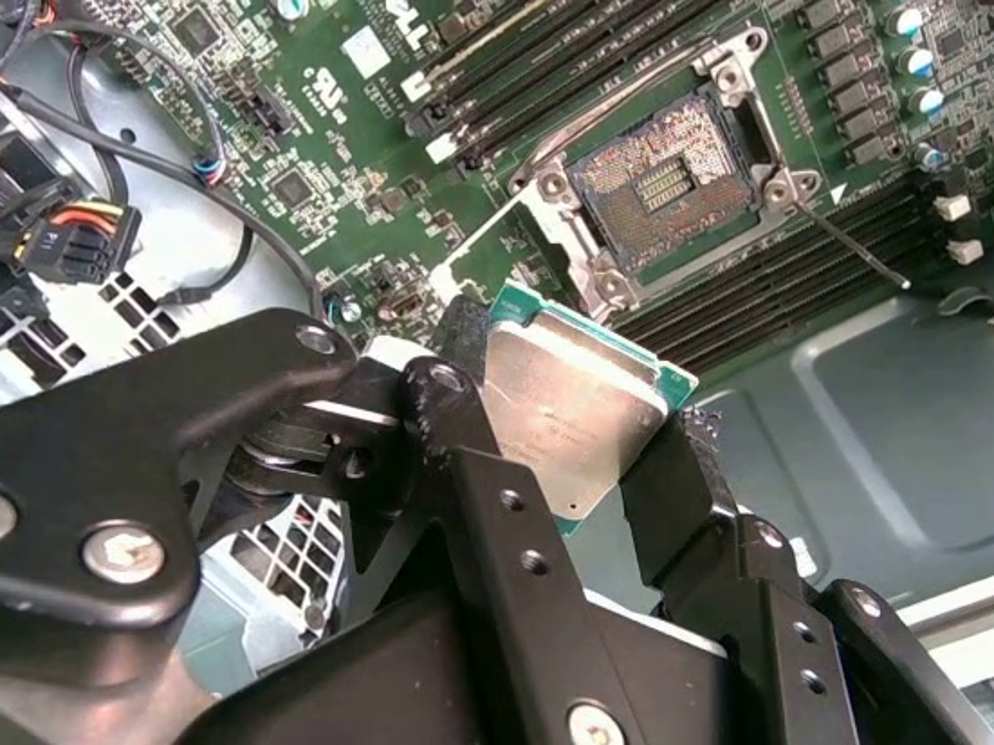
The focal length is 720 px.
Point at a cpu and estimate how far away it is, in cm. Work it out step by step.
Position in the image: (565, 413)
Edge pixels: (487, 333), (635, 457)
Span in the image = √((635 − 487)² + (457 − 333)²) = 193 px
Physical span ≈ 4.2 cm
Depth = focal length × physical span ÷ span in the image = 720 × 4.2 ÷ 193 = 15.7 cm
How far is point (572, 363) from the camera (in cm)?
14.5
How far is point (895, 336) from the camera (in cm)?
28.5
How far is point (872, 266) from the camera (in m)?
0.287
